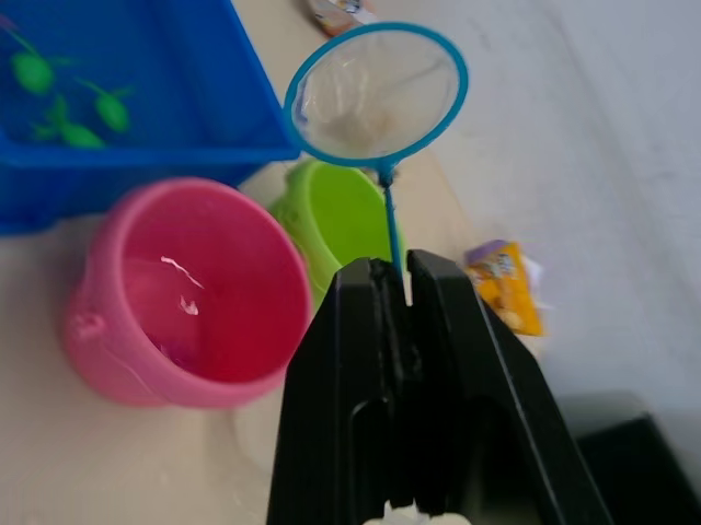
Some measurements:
In this picture, how far from the camera is pixel (24, 82)? A rough figure will do. Say it as you would aloud. twenty-five centimetres
Which is nearest the camera out of pixel (463, 246) and pixel (343, 48)? pixel (343, 48)
Pick the nearer of pixel (486, 270) and pixel (108, 254). pixel (108, 254)
Checking: how far is pixel (474, 322) from my camera right now? A rough figure will do. Say it as you would aloud. seven centimetres
